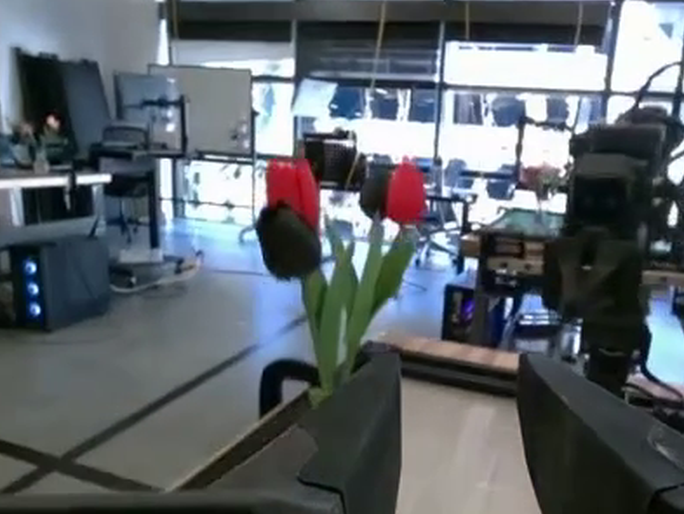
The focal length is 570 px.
How far is point (119, 6) away from point (481, 168)?
1. 20.3 m
2. 10.7 m
3. 5.6 m
4. 2.9 m
4
Is point (185, 197) in excess of 2.2 m from the lens?
1. No
2. Yes
2
If you measured straight from point (101, 419) to point (72, 420) with a ruler, what would you get, in meters? Round it.
0.1 m.
which is deeper the table at pixel (458, 434) or point (227, 140)
1. the table at pixel (458, 434)
2. point (227, 140)
2
How far away does point (72, 420) sit from the point where this was shot?
1. 2.3 m
2. 1.2 m
3. 4.4 m
1
